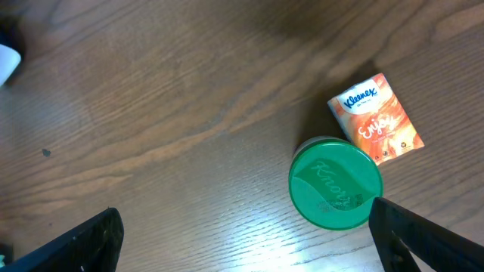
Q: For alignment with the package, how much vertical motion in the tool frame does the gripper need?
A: up 0.1 inches
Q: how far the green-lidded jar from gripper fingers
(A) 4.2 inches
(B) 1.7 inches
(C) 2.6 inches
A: A
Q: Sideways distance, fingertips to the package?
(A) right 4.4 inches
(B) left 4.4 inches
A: A
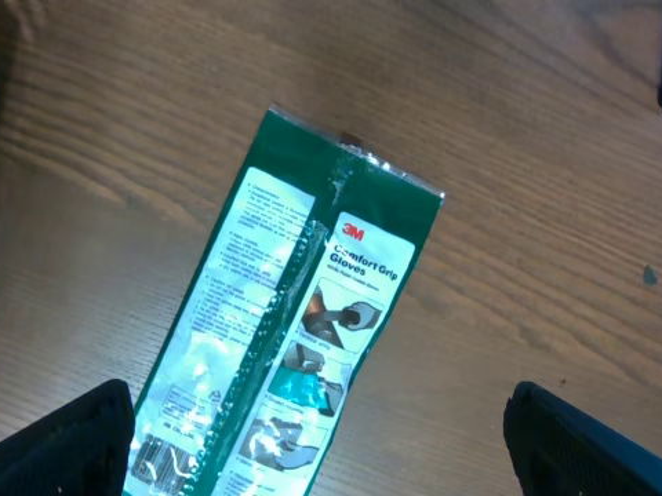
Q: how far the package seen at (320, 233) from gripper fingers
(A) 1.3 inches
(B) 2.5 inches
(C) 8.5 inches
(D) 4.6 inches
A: C
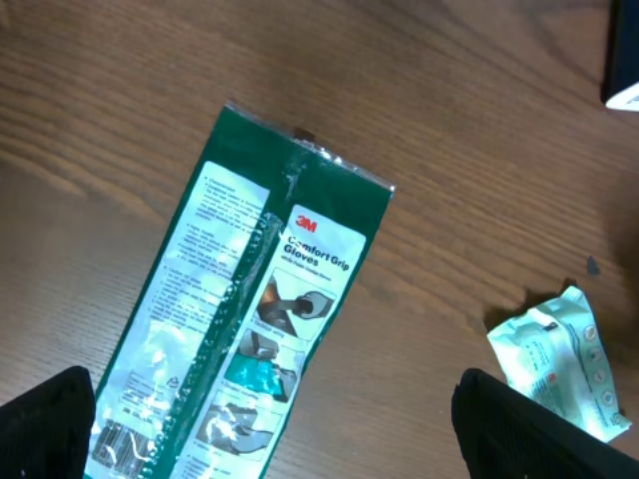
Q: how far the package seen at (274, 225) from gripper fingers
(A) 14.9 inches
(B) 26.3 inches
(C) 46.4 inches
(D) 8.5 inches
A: D
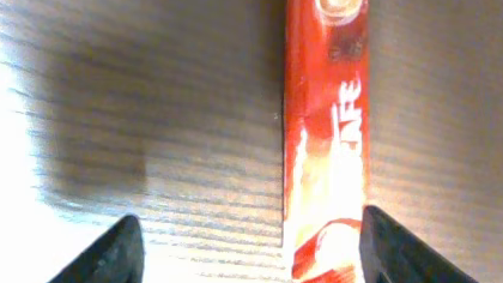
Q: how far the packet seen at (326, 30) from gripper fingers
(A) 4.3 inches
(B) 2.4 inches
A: B
